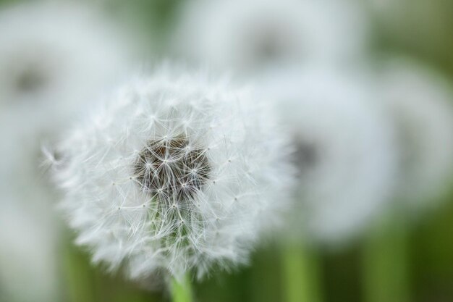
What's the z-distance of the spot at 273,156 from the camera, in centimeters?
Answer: Roughly 19.3 centimeters.
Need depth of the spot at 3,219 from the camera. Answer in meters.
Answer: Roughly 0.232 meters.
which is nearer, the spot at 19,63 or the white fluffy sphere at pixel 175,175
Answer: The white fluffy sphere at pixel 175,175.
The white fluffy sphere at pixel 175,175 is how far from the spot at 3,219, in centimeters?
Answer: Roughly 7.3 centimeters.
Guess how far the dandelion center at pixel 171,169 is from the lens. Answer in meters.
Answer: Roughly 0.175 meters.
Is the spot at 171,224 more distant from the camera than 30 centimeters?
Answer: No.
